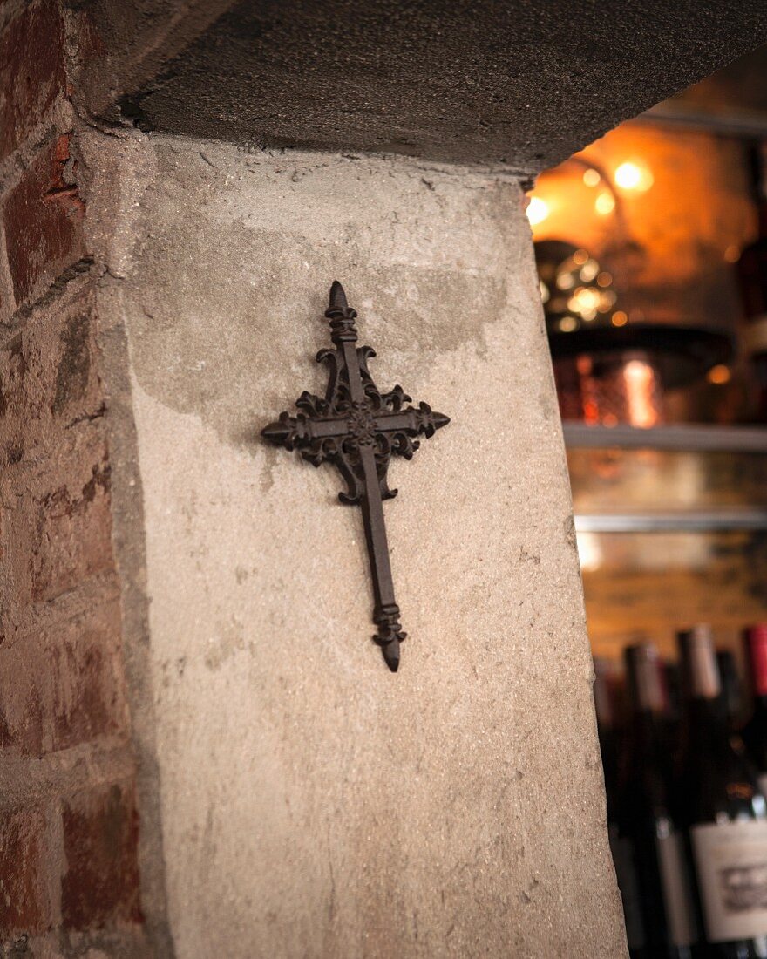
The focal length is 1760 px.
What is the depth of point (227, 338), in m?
0.890
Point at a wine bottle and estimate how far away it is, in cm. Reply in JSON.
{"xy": [611, 795], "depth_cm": 145.6}
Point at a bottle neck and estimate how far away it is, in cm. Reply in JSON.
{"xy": [700, 664], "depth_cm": 143.4}
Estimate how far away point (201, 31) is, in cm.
84.0
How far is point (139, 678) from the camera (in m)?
0.848
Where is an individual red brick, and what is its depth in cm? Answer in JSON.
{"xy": [72, 533], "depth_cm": 87.9}
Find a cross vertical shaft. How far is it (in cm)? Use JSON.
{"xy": [360, 449], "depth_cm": 89.2}
